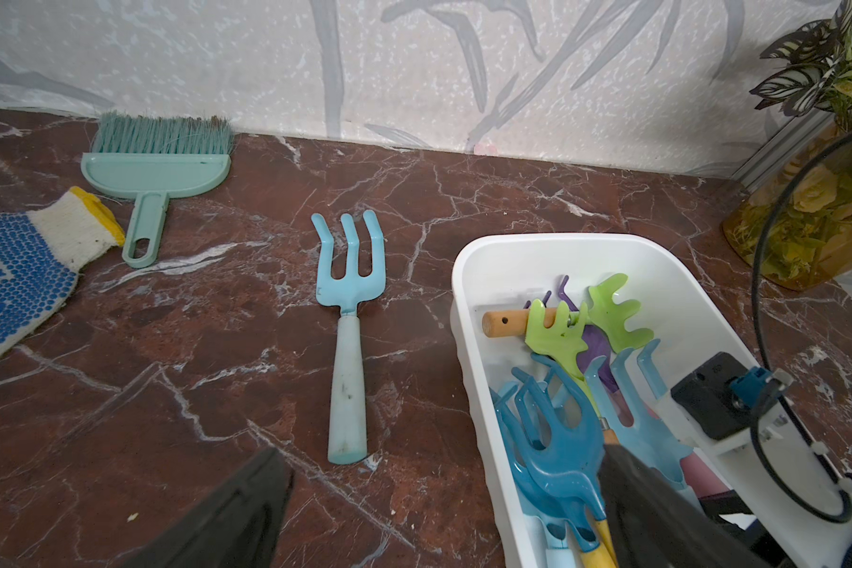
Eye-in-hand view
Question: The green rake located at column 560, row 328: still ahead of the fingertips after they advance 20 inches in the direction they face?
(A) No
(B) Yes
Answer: A

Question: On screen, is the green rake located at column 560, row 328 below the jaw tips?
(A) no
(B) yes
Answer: A

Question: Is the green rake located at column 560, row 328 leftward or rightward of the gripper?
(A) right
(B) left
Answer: A

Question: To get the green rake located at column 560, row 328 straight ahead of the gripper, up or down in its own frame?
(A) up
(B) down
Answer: B

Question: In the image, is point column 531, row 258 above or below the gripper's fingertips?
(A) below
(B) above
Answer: B

